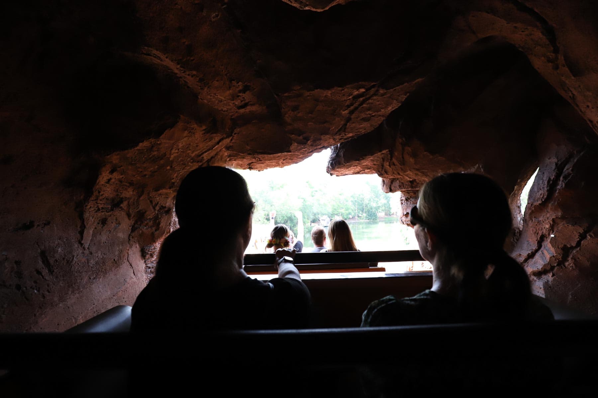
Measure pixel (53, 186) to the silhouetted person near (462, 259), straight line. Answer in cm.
167.7 cm.
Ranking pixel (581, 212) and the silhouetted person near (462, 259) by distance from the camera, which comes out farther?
Pixel (581, 212).
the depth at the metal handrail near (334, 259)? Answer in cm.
194.2 cm.
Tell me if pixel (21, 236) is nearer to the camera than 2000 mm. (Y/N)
Y.
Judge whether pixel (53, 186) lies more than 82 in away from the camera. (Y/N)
N.
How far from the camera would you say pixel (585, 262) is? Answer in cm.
192.9 cm.
